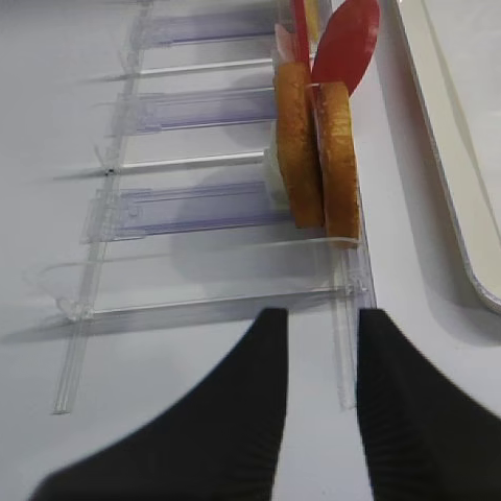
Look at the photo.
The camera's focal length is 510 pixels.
Query: Distance, please: fingertips to the bun halves at pixel (320, 145). Tell me briefly.
Result: approx 0.153 m
